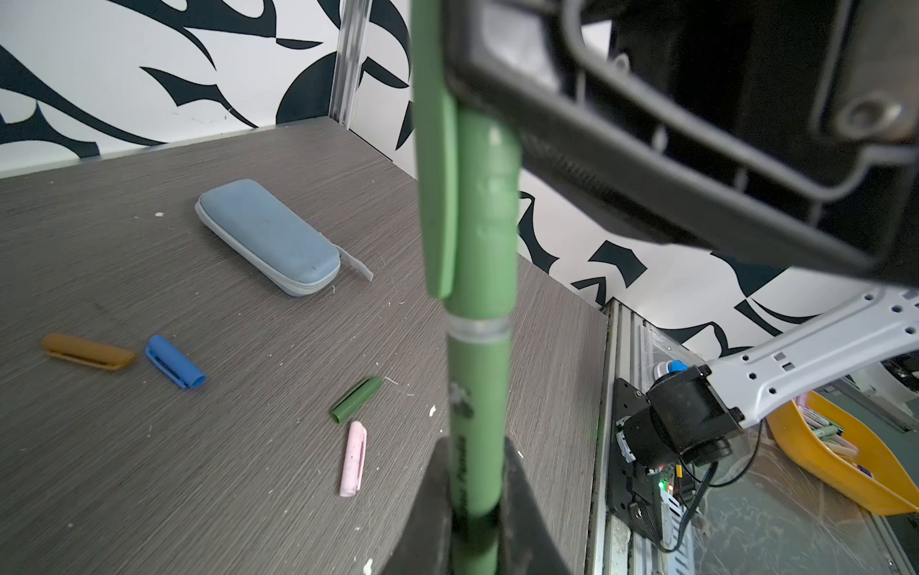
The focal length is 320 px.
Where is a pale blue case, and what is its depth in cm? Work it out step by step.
Location: (247, 216)
Edges: (210, 190), (330, 282)
Apparent size = sqrt((330 - 210)**2 + (282 - 190)**2) = 151 px
Real size ~ 17.7 cm
Depth = focal length * real size / apparent size = 320 * 17.7 / 151 = 37.5 cm
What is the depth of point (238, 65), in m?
0.51
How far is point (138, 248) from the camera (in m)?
0.34
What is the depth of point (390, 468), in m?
0.31
